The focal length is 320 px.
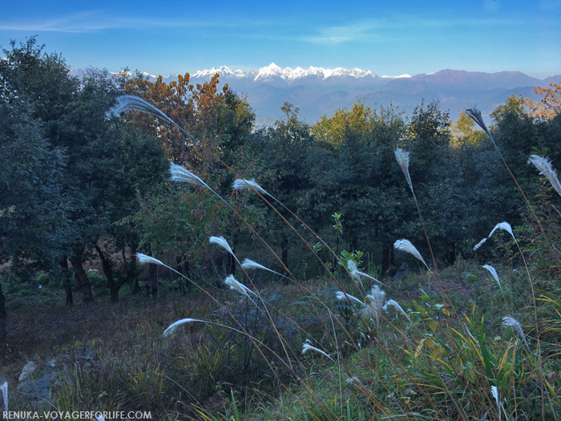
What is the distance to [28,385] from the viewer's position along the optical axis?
399cm

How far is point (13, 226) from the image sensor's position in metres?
7.73

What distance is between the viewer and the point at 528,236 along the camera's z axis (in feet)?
15.6

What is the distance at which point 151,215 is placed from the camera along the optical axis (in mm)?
8406

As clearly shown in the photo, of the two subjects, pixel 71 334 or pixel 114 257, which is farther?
pixel 114 257

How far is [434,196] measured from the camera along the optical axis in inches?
552

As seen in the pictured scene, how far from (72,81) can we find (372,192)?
44.6 ft

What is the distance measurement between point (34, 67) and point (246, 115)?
34.2 ft

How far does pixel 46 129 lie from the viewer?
1162 cm

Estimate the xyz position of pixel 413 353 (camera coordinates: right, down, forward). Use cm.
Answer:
(84, 90, 202)

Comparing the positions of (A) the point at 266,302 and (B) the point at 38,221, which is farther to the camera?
(B) the point at 38,221

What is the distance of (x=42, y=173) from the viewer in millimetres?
9148

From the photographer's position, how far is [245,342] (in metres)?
3.39

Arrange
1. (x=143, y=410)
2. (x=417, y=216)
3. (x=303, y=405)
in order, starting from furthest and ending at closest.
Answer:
(x=417, y=216), (x=143, y=410), (x=303, y=405)

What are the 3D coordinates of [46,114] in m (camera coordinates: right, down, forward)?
(-8.89, -3.66, 12.12)

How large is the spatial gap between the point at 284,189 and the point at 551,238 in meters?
12.8

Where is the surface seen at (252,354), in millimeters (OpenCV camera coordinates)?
(-307, 1592, 3531)

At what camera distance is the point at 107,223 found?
479 inches

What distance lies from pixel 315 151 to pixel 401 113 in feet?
22.1

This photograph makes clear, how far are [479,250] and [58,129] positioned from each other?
1824cm

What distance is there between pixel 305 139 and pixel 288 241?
526cm

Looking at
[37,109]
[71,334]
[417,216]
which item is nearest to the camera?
[71,334]
